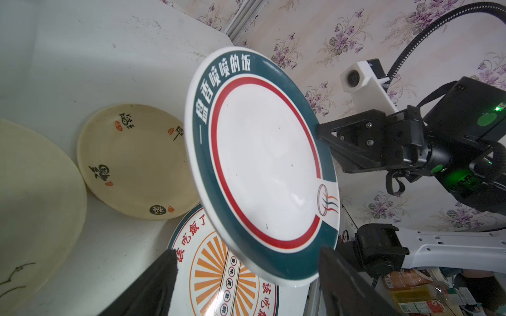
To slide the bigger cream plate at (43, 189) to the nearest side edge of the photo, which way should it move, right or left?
Left
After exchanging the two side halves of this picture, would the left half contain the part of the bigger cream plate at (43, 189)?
No
